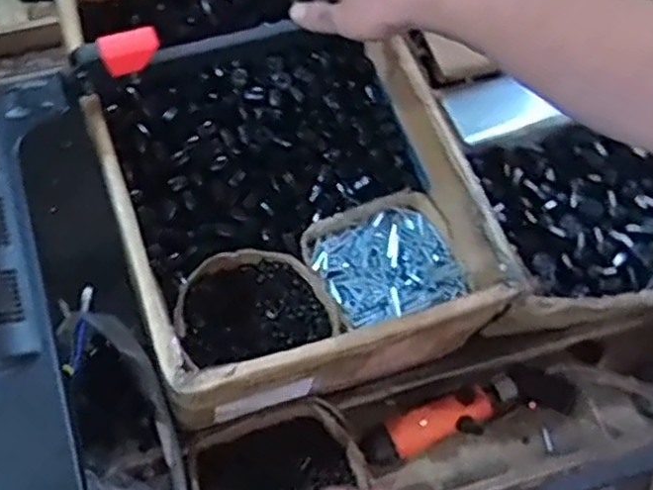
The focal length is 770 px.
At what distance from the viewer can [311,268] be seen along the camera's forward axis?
83.2cm

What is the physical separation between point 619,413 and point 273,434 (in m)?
0.40

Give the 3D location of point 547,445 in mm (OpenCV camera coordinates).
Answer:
(236, 218, 904)

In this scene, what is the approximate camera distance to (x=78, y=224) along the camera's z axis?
946 mm

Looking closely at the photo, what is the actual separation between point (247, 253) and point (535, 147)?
1.262 feet

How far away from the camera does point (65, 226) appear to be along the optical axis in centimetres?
94.1

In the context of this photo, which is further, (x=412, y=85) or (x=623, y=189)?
(x=623, y=189)

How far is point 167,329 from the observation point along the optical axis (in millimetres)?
675

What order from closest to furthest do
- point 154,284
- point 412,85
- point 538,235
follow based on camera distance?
point 154,284 → point 412,85 → point 538,235

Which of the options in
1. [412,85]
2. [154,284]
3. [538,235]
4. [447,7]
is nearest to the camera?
[447,7]

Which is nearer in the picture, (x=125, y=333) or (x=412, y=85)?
(x=125, y=333)

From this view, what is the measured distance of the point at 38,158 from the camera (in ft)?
3.03

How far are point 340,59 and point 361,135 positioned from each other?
0.326 ft

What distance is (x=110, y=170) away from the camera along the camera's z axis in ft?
2.41

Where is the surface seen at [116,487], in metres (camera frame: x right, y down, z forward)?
(-0.207, 0.237, 0.748)

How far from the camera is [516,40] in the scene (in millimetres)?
586

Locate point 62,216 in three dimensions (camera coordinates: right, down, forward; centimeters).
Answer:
(-33.4, -3.6, 93.8)

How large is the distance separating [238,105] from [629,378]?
0.55 metres

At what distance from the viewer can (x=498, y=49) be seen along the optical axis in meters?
0.61

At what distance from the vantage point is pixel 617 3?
0.54 meters

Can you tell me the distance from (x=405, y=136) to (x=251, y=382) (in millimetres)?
354

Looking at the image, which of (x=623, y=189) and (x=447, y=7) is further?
(x=623, y=189)

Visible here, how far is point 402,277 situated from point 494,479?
0.754 feet
